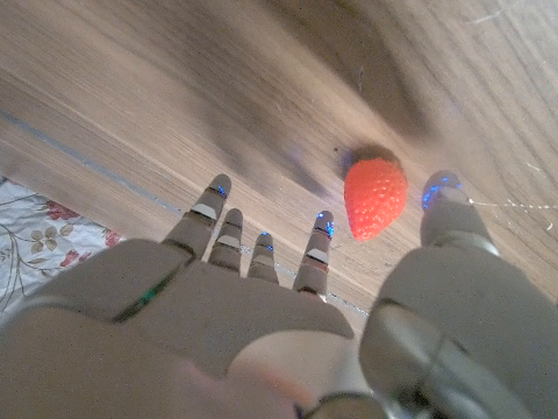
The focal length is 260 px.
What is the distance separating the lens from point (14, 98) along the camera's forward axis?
267 millimetres

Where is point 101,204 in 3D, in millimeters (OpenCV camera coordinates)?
(-272, -7, 420)

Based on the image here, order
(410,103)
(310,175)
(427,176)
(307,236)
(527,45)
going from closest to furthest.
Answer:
(527,45) < (410,103) < (427,176) < (310,175) < (307,236)

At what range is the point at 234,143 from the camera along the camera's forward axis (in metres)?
0.20

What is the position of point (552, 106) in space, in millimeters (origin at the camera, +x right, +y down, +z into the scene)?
(122, -42, 110)

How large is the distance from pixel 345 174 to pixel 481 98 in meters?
0.09

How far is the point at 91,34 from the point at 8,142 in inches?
11.45

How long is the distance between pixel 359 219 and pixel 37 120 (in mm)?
336

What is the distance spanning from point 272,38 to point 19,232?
23.15 inches

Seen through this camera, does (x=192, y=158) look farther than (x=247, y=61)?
Yes

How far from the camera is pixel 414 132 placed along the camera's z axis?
0.14 meters

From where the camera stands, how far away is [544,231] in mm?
162

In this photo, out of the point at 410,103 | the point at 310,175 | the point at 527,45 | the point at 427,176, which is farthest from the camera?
the point at 310,175

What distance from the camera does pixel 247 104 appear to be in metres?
0.17

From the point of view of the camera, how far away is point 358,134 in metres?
0.16

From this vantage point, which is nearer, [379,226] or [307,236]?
[379,226]

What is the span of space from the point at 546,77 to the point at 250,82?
14.1 cm

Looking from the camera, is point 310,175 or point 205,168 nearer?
point 310,175

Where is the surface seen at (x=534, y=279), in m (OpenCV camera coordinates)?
(0.213, 0.054, 0.203)

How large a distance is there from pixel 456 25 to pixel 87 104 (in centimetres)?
26.6

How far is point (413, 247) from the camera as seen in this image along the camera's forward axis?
22.5 cm

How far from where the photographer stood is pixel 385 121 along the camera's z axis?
14.5cm

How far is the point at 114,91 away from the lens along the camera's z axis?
208mm
